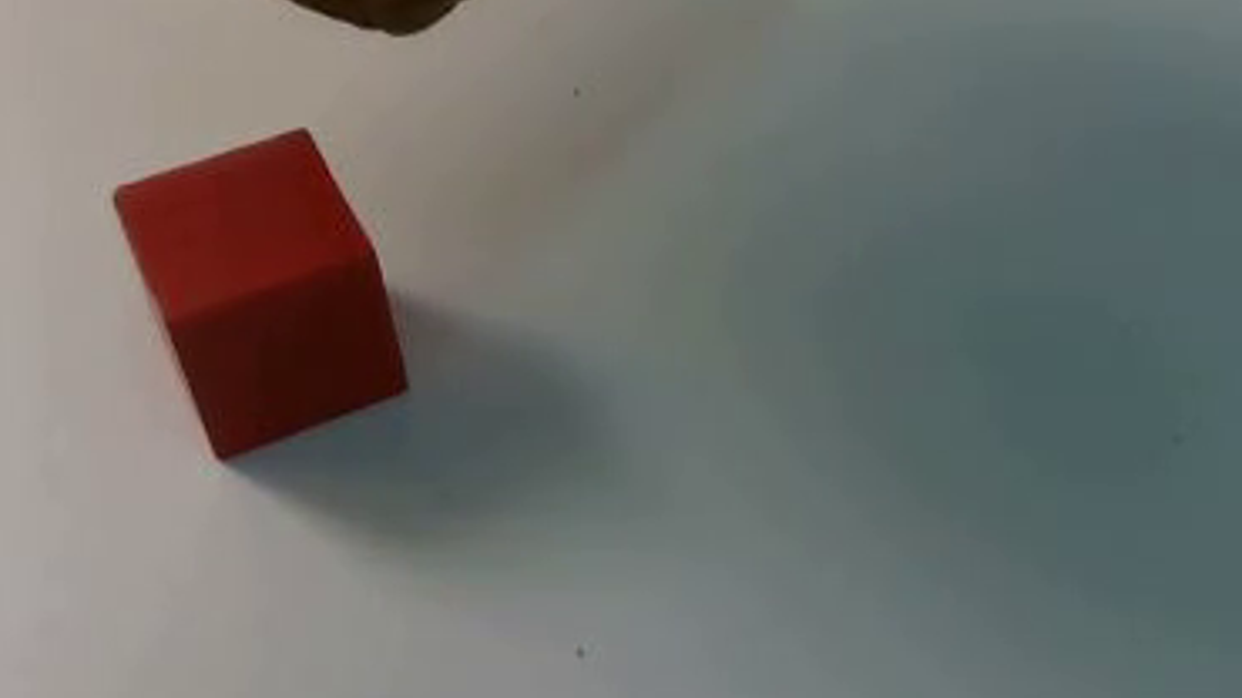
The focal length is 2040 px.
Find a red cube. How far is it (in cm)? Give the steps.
Location: (260, 260)
Edges: (218, 158), (318, 421)
Size in the image = sqrt((318 - 218)^2 + (421 - 158)^2) = 281 px
True size ≈ 6.7 cm
Distance = focal length * true size / size in the image = 2040 * 6.7 / 281 = 48.6 cm
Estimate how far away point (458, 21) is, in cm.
60.9
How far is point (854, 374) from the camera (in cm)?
52.0
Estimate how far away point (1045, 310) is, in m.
0.535
